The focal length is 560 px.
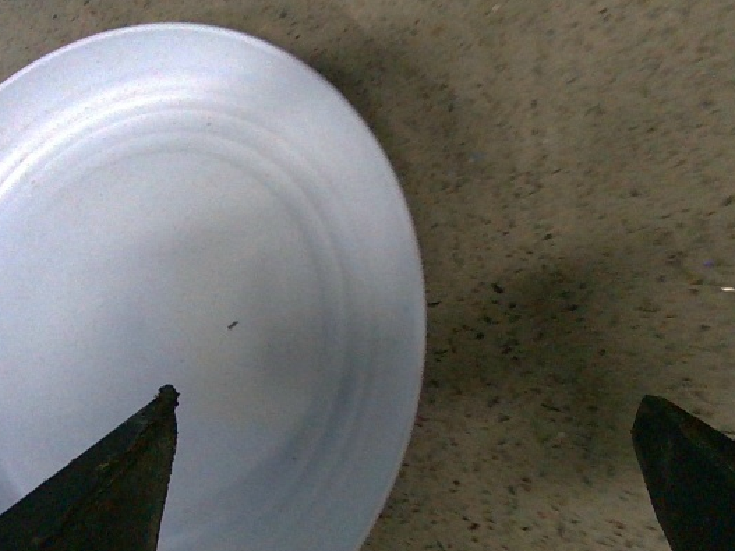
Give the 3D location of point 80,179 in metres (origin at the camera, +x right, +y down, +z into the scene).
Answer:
(-0.113, -0.038, 0.215)

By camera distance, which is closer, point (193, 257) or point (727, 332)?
point (727, 332)

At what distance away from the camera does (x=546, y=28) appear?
19.5cm

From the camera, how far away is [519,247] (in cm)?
17.7

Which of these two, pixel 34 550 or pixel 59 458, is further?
pixel 59 458

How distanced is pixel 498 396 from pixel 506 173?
0.237ft

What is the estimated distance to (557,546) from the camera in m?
0.152

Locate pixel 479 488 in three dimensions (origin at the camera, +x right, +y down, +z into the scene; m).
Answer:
(0.032, 0.062, 0.160)

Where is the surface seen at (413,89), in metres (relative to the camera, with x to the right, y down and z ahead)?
(0.016, -0.066, 0.201)

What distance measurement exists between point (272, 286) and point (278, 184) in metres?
0.035

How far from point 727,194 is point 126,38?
20.3 cm

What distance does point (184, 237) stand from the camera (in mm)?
197

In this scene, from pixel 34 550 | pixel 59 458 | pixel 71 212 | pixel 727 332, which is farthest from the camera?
pixel 71 212

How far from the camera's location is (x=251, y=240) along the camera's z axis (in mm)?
190

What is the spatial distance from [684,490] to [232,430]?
0.128 meters

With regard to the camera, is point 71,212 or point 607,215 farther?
point 71,212

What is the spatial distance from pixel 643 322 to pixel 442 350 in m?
0.059

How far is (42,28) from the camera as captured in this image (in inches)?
10.18

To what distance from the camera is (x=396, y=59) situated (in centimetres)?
20.6

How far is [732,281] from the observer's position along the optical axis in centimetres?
15.9

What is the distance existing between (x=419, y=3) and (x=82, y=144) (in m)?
0.140

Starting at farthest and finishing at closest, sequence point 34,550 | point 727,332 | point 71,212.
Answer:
point 71,212 > point 727,332 > point 34,550

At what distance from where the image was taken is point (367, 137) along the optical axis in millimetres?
165
